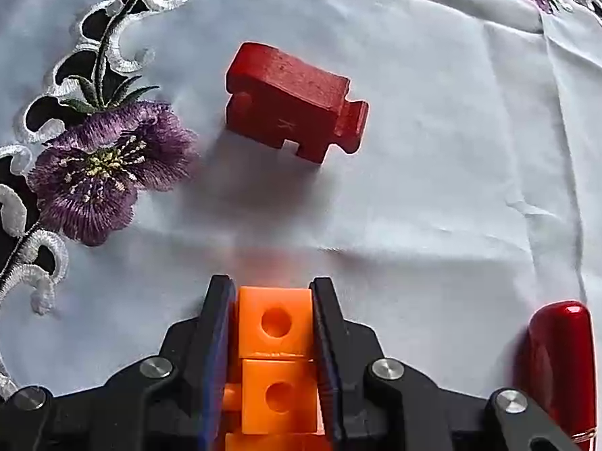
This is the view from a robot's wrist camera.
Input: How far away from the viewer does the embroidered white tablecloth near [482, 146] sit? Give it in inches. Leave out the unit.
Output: 6.4
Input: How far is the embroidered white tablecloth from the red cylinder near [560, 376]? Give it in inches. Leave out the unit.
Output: 3.9
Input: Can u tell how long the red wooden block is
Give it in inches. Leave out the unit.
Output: 1.8
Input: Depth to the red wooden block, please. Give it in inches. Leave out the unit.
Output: 5.0
